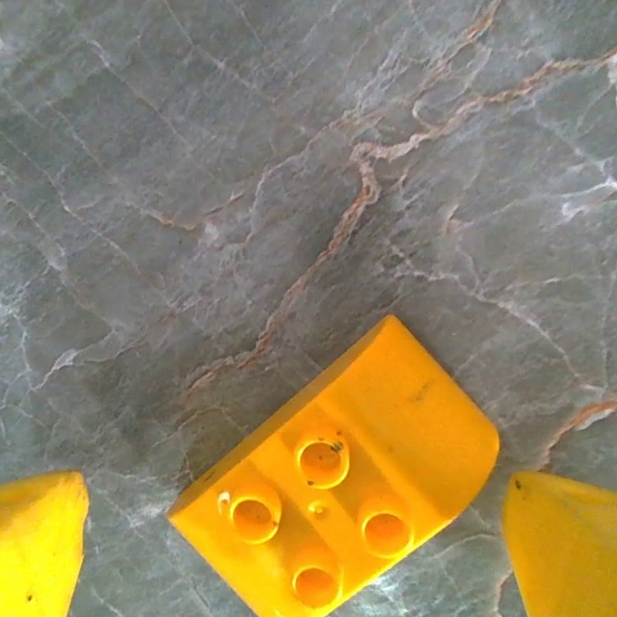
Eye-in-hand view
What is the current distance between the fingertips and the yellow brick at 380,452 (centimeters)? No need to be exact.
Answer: 2cm, roughly.
